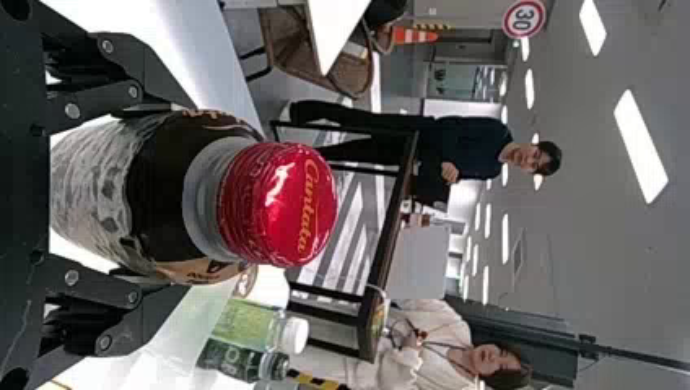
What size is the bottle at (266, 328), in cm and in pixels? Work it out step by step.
Physical span ~ 10.5 cm
Edges: (221, 317), (306, 339)
Span in pixels = sqrt((306 - 221)**2 + (339 - 317)**2) = 88 px
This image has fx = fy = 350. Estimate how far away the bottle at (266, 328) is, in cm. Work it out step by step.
Depth = focal length * physical span / span in pixels = 350 * 10.5 / 88 = 41.8 cm
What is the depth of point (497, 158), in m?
2.004
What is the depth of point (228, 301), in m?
0.438
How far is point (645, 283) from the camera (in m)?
2.639
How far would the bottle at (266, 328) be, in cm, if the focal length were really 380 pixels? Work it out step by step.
Depth = focal length * physical span / span in pixels = 380 * 10.5 / 88 = 45.3 cm
